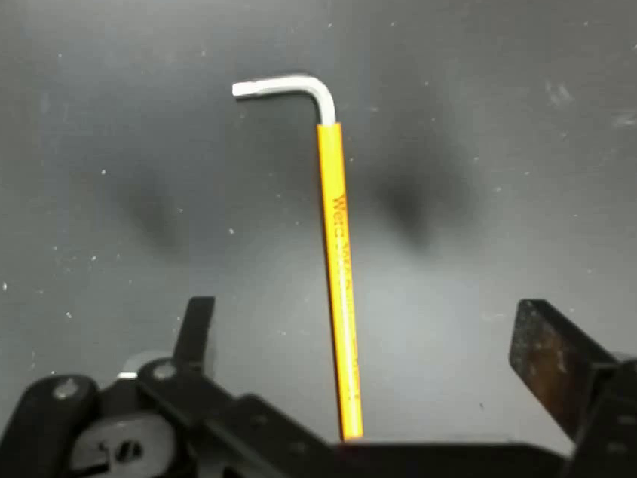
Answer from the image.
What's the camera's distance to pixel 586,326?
Around 0.243 m
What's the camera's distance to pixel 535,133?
Around 0.217 m
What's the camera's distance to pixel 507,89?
Around 0.210 m
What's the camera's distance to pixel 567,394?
Around 0.137 m
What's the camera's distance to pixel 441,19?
Around 0.200 m
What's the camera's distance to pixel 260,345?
Around 0.219 m
